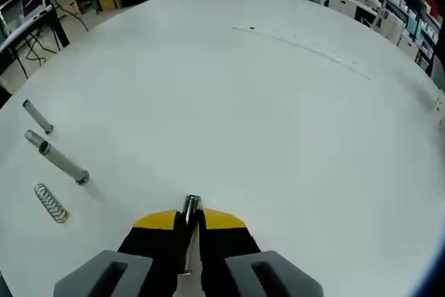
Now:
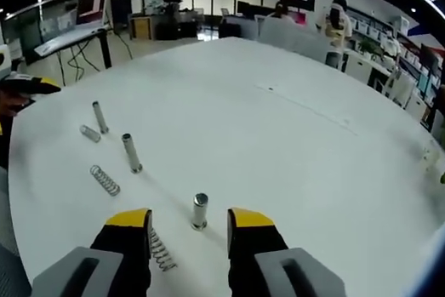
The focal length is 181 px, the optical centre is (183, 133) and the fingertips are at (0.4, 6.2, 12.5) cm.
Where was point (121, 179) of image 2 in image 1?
[67, 197]
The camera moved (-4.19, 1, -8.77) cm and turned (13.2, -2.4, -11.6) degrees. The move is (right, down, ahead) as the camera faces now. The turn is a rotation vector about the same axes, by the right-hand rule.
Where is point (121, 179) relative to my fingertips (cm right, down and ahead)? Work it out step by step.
In image 1: (67, 197)
Lens distortion: too large to triangulate
Estimated depth: about 22.1 cm
Right of the camera: about -8.1 cm
Down from the camera: about 6.0 cm
Offset = (right, down, depth) - fingertips = (-8.1, 6.0, 22.1) - (0.4, 6.2, 12.5) = (-8.5, -0.2, 9.6) cm
Between the fingers? no
